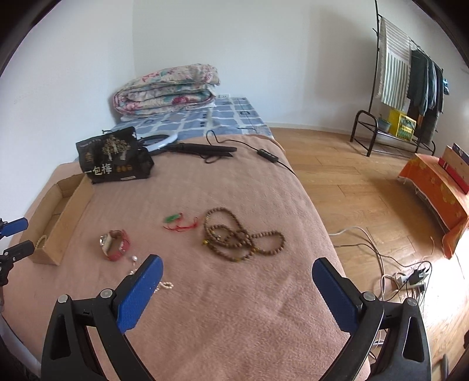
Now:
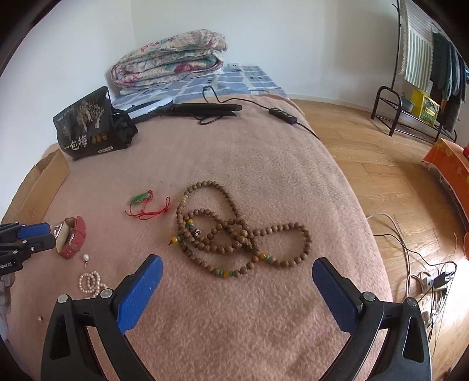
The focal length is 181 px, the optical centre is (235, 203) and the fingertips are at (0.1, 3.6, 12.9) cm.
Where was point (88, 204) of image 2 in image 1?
[125, 220]
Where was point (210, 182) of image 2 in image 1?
[222, 208]
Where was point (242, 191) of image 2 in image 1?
[243, 214]
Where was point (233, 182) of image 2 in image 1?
[236, 208]
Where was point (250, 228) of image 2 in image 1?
[249, 233]
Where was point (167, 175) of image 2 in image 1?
[190, 202]
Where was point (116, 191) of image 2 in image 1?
[149, 212]
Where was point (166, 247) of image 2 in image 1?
[199, 247]
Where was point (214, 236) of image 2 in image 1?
[228, 239]
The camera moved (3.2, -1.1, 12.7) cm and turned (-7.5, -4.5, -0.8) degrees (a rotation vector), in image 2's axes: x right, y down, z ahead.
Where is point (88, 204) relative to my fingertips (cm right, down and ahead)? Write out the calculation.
Match in image 1: (125, 220)
Lens distortion: too large to triangulate
Estimated depth ~ 21.6 cm
Right of the camera ~ -23.3 cm
Down from the camera ~ 0.1 cm
Offset = (right, down, depth) - fingertips = (-23.3, 0.1, 21.6) - (0.1, 3.6, 12.9) = (-23.4, -3.5, 8.7) cm
Would the fingertips close on that exact spot? no
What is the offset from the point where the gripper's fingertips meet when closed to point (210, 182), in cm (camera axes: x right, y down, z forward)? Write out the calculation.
Match in image 1: (222, 208)
Lens distortion: small
With the camera's turn undone = (222, 208) rotated by (7.5, 4.5, 0.8) degrees = (236, 184)
Shift in x = 236 - 210 = 26 px
Pixels from centre = 236 - 235 = 1 px
Depth = (focal length * move right - pixels from centre * move ahead) / shift = (181 * 3.2 - 1 * 12.7) / 26 = (579.2 - 12.7) / 26 = 566.5 / 26 = 21.8 cm
Right of the camera = (x - centre x) * depth / focal length = (210 - 235) * 21.8 / 181 = -3.0 cm
Down from the camera = (y - centre y) * depth / focal length = (182 - 203) * 21.8 / 181 = -2.5 cm
Offset = (right, down, depth) - fingertips = (-3.0, -2.5, 21.8) - (0.1, 3.6, 12.9) = (-3.1, -6.1, 8.9) cm
Would the fingertips close on that exact spot? no
